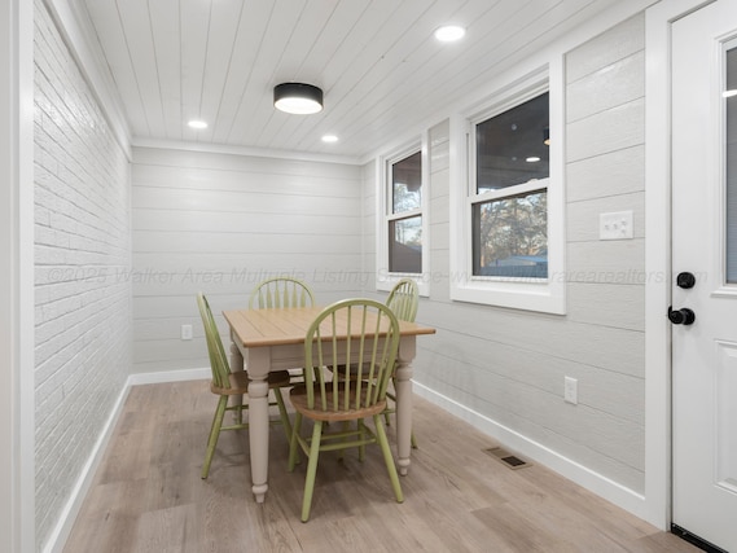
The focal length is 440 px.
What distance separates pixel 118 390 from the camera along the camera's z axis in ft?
10.8

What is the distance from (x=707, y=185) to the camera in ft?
5.24

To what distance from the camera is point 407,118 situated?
11.4 feet

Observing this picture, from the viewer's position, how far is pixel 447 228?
320 centimetres

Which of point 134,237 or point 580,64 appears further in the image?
point 134,237

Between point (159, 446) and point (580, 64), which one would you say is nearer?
point (580, 64)

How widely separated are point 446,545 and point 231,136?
11.7ft

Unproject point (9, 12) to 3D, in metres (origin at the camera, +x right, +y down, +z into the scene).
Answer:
(-1.00, -0.74, 1.25)

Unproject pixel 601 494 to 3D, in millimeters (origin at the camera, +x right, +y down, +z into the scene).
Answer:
(1074, 1002, 2009)

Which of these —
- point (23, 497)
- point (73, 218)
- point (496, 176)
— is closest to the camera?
point (23, 497)

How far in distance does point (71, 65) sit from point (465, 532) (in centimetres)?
261

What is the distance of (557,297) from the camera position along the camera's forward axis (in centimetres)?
223

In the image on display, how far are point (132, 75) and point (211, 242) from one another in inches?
71.4

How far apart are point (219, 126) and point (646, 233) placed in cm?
319

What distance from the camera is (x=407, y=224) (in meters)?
4.02

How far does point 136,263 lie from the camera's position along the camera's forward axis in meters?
4.03

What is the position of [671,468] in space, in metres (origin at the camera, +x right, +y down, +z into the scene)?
(1.22, 0.77, 1.75)

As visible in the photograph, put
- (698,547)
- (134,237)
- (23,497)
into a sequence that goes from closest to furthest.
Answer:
(23,497), (698,547), (134,237)

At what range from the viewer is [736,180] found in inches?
60.8

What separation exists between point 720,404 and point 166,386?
3931 mm

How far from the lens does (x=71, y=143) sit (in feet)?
6.42

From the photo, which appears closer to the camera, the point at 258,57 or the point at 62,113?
the point at 62,113

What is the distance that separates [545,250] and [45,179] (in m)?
2.32
